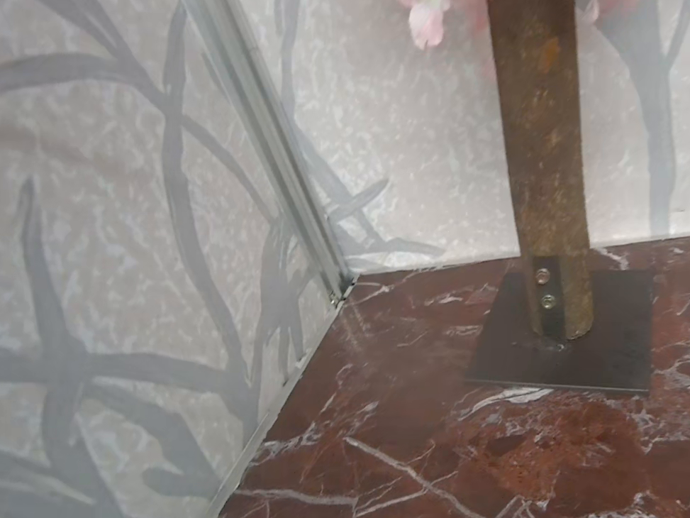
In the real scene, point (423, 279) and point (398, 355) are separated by 12 centimetres, point to point.
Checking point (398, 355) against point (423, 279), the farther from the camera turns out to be point (423, 279).
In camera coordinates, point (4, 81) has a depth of 38 centimetres.
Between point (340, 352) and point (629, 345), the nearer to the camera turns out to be point (629, 345).
